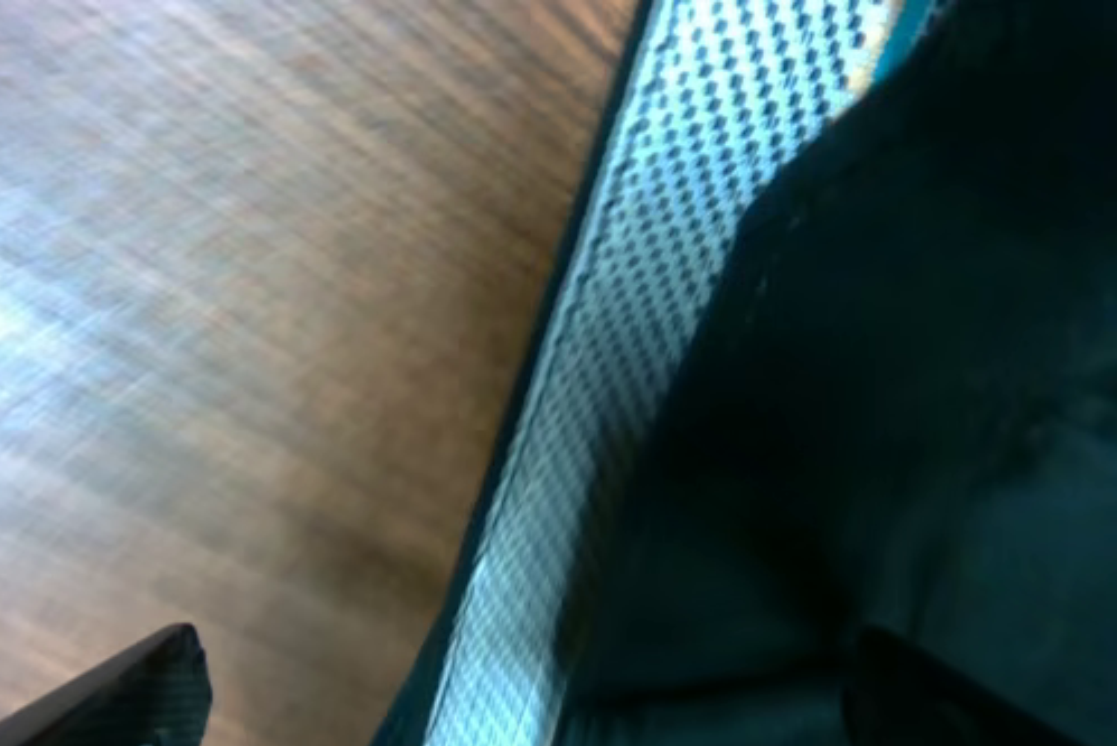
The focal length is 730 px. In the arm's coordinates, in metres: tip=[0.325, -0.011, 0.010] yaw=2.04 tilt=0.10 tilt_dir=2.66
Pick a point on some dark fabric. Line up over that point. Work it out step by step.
Dark fabric: pixel (945, 467)
Going straight down, the gripper lands at: (514, 559)
Offset right in the picture ≈ 0.070 m
Offset up in the picture ≈ 0.014 m
Picture right, in the arm's axes = (cos(yaw), sin(yaw)) = (cos(2.04), sin(2.04)) = (-0.452, 0.892)
Picture up, in the arm's axes = (-sin(yaw), cos(yaw)) = (-0.892, -0.452)
Move = offset right · picture right + offset up · picture up = 0.070 · (-0.452, 0.892) + 0.014 · (-0.892, -0.452) = (-0.044, 0.056) m
Goal = tip + move = (0.325, -0.011) + (-0.044, 0.056) = (0.281, 0.045) m
Distance to move = √((-0.044)² + 0.056²) = 0.071 m
Lined up already (within 0.02 m)? 0.071 ≥ 0.02, so no
